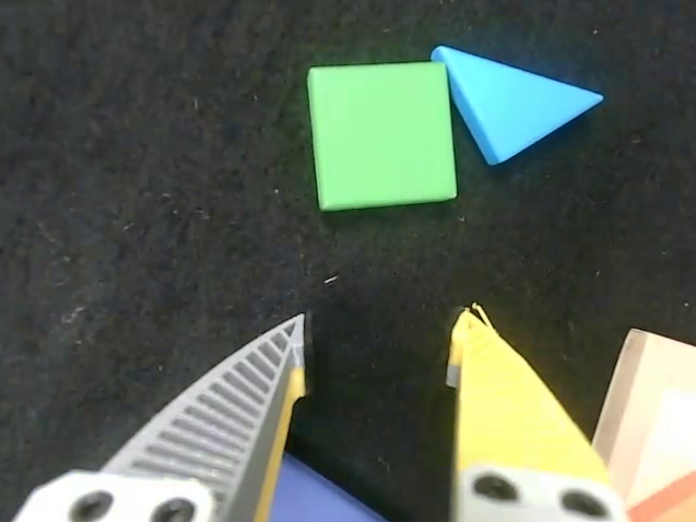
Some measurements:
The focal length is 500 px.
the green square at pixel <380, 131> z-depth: 0.130 meters.
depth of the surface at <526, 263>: 0.147 meters.
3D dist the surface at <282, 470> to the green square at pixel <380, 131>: 0.094 meters.
